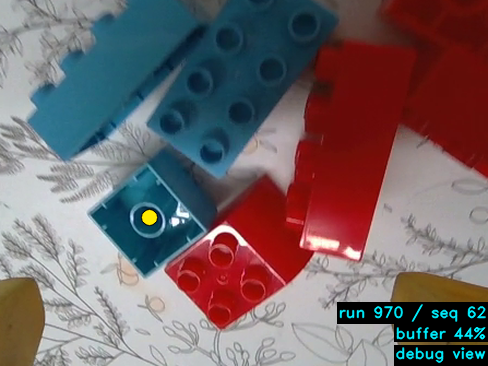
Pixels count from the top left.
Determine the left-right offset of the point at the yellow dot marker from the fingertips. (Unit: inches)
0.9 inches left

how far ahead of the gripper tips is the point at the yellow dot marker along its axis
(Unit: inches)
2.2 inches

